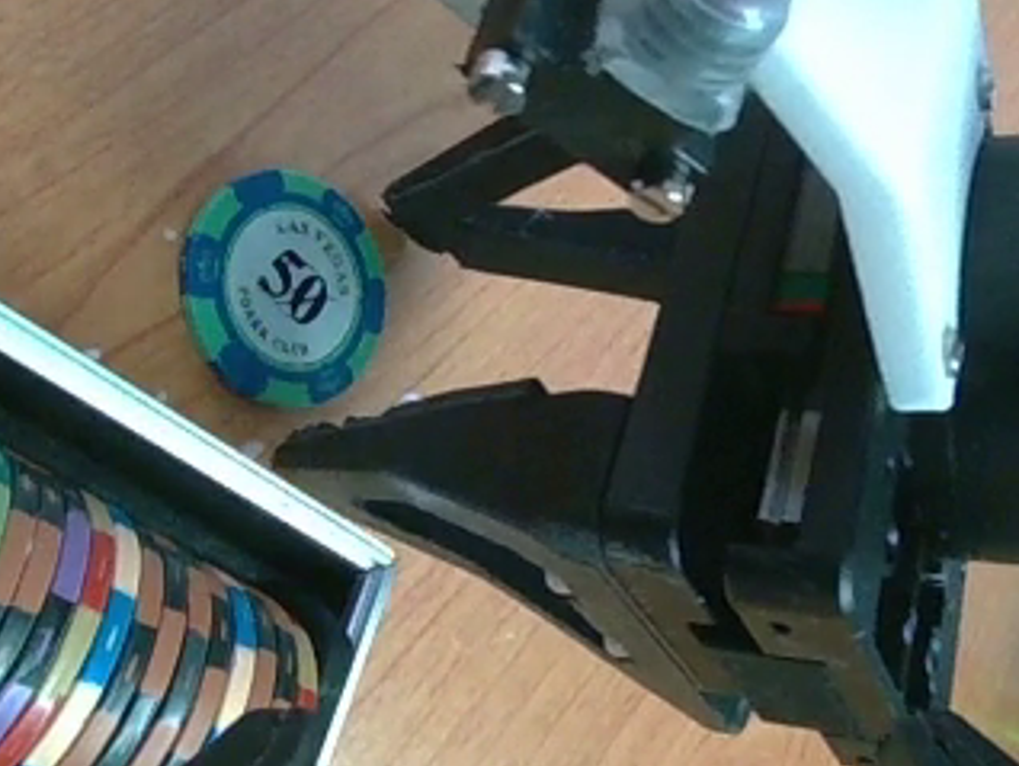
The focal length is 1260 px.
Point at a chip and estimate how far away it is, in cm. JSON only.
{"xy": [286, 296], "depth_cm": 21.0}
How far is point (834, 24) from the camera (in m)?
0.113
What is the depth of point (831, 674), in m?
0.144
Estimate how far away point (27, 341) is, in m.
0.145
